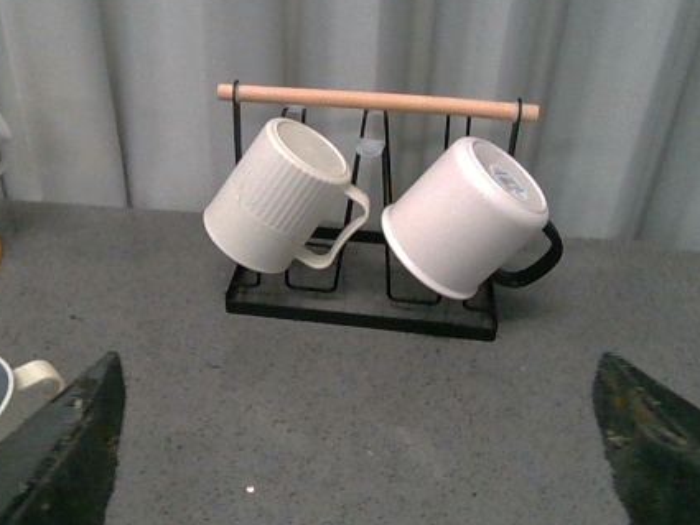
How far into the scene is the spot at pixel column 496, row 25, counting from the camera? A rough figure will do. 59 cm
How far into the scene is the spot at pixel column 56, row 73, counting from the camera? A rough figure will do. 60 cm
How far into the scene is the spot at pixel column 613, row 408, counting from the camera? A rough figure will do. 10 cm
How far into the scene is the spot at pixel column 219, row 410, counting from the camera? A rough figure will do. 47 cm
